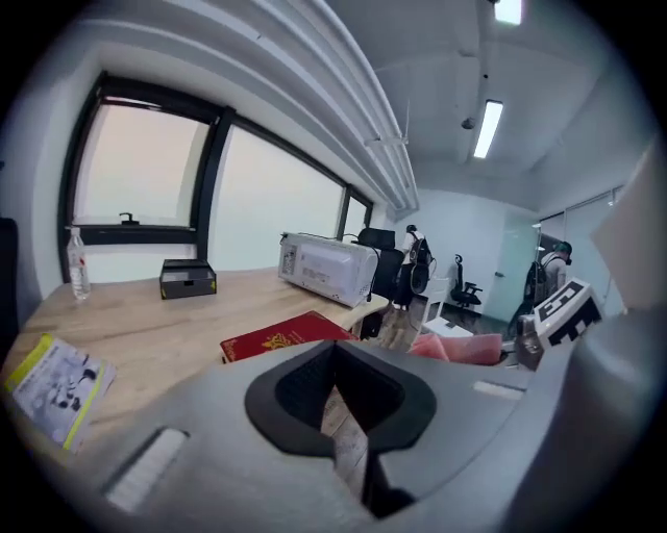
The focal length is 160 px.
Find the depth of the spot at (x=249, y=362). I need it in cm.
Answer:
6.8
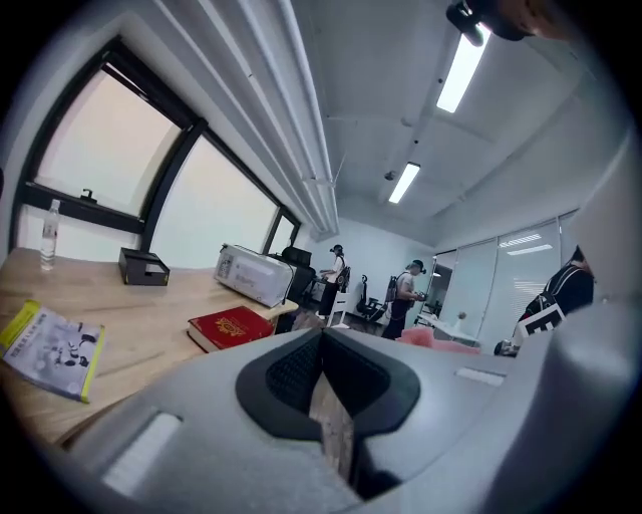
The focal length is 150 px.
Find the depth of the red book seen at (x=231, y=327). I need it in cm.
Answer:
42.6
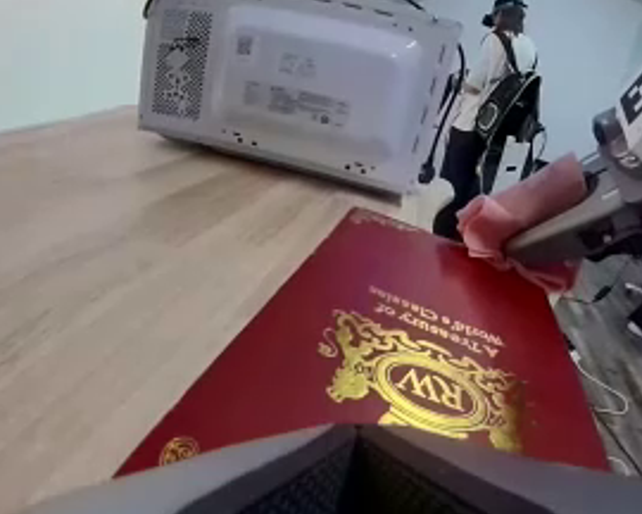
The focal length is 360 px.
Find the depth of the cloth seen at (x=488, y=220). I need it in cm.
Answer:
26.0
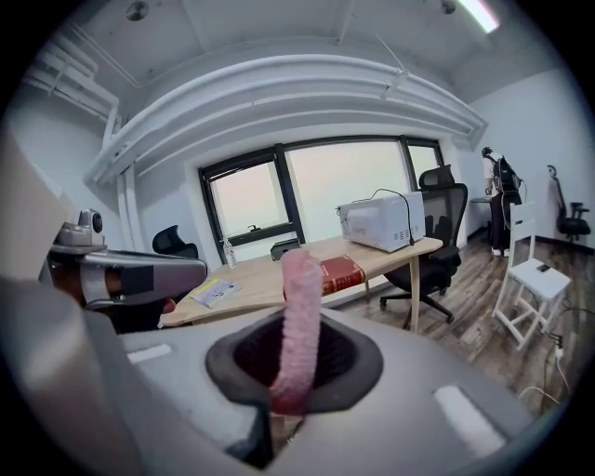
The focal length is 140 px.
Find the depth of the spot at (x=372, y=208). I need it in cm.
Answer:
60.0
